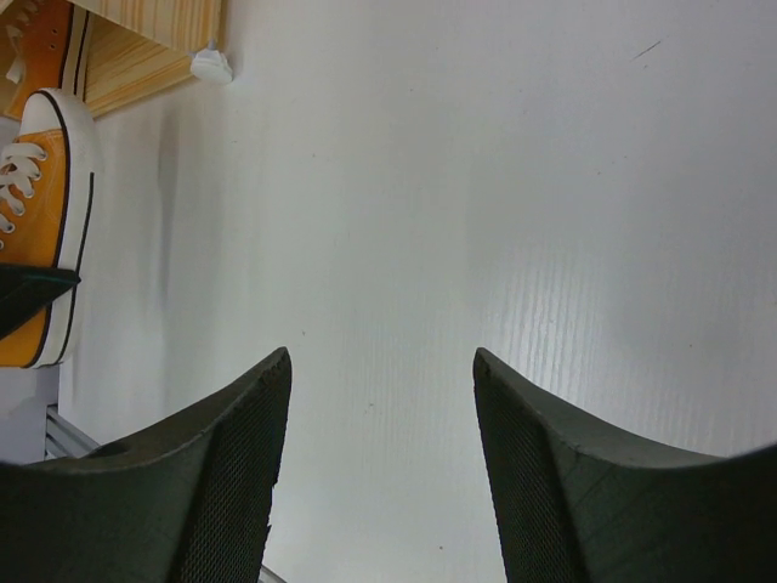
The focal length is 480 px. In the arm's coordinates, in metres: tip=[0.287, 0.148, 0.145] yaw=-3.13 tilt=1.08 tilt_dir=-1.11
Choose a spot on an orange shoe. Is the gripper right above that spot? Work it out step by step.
Orange shoe: pixel (50, 167)
Going straight down, the gripper lands at: (538, 341)
Offset right in the image ~ -0.376 m
Offset up in the image ~ 0.143 m
Image right, in the arm's axes = (cos(yaw), sin(yaw)) = (cos(-3.13), sin(-3.13)) = (-1.000, -0.012)
Image up, in the arm's axes = (-sin(yaw), cos(yaw)) = (0.012, -1.000)
Move = offset right * image right + offset up * image up = -0.376 * (-1.000, -0.012) + 0.143 * (0.012, -1.000) = (0.378, -0.138) m
New position = tip + move = (0.287, 0.148) + (0.378, -0.138) = (0.665, 0.010) m
Distance to move = sqrt(0.378**2 + (-0.138)**2) = 0.402 m
Lined up (within 0.02 m)? 0.402 >= 0.02, so no
